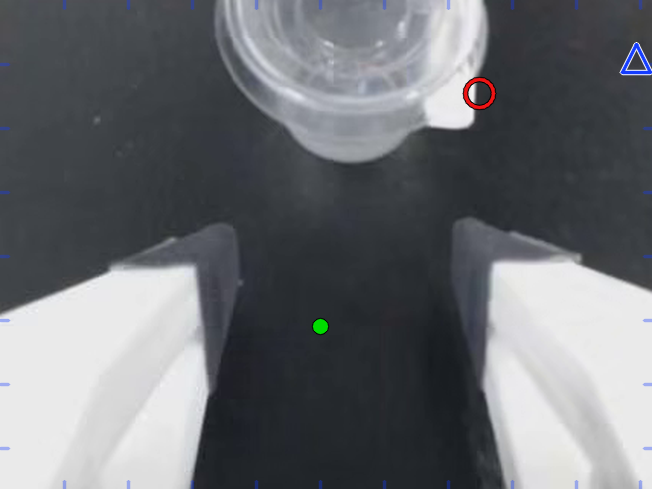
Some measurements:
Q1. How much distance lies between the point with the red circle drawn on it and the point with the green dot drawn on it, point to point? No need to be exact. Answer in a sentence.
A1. A straight line from the point with the red circle drawn on it to the point with the green dot drawn on it would be 58 mm long.

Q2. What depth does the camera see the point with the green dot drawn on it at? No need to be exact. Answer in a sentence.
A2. The camera depth at the point with the green dot drawn on it is 175 mm.

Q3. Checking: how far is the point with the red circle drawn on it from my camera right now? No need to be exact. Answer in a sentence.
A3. The camera's distance to the point with the red circle drawn on it comes out to 192 mm.

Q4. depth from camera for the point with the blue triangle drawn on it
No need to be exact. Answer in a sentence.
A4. Looking through the camera, the point with the blue triangle drawn on it is about 195 mm away.

